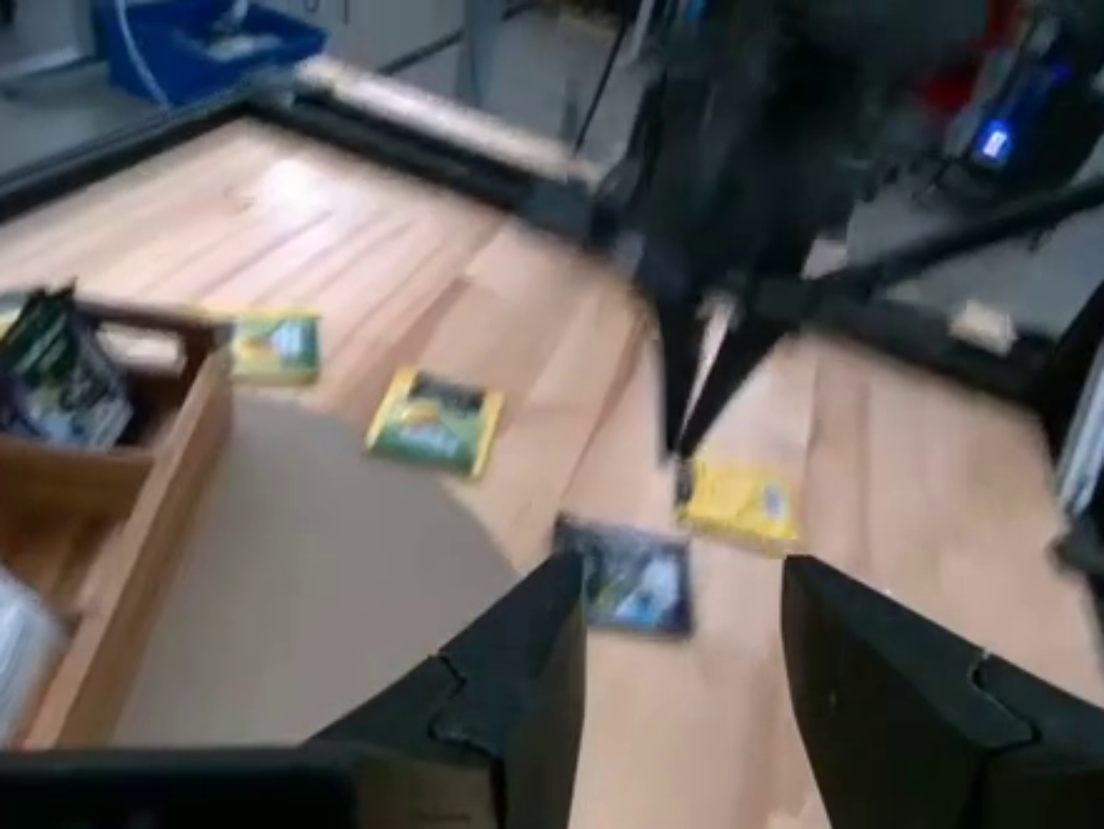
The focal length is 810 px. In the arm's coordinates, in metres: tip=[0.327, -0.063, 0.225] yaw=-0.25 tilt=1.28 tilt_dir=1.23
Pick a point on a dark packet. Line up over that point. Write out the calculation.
Dark packet: pixel (628, 580)
Spot straight below the gripper: below the image
Offset right in the image ≈ 0.063 m
Offset up in the image ≈ 0.218 m
Image right, in the arm's axes = (cos(yaw), sin(yaw)) = (cos(-0.25), sin(-0.25)) = (0.969, -0.247)
Image up, in the arm's axes = (-sin(yaw), cos(yaw)) = (0.247, 0.969)
Move = offset right × image right + offset up × image up = 0.063 × (0.969, -0.247) + 0.218 × (0.247, 0.969) = (0.115, 0.196) m
New position = tip + move = (0.327, -0.063) + (0.115, 0.196) = (0.442, 0.133) m
Distance to move = √(0.115² + 0.196²) = 0.227 m
Lined up before moving (within 0.02 m)? 0.227 ≥ 0.02, so no
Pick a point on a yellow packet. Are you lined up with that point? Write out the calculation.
Yellow packet: pixel (738, 503)
Spot straight below the gripper: below the image
Offset right in the image ≈ 0.131 m
Offset up in the image ≈ 0.296 m
Image right, in the arm's axes = (cos(yaw), sin(yaw)) = (cos(-0.25), sin(-0.25)) = (0.969, -0.247)
Image up, in the arm's axes = (-sin(yaw), cos(yaw)) = (0.247, 0.969)
Move = offset right × image right + offset up × image up = 0.131 × (0.969, -0.247) + 0.296 × (0.247, 0.969) = (0.200, 0.254) m
New position = tip + move = (0.327, -0.063) + (0.200, 0.254) = (0.527, 0.191) m
Distance to move = √(0.200² + 0.254²) = 0.323 m
Lined up (within 0.02 m)? 0.323 ≥ 0.02, so no
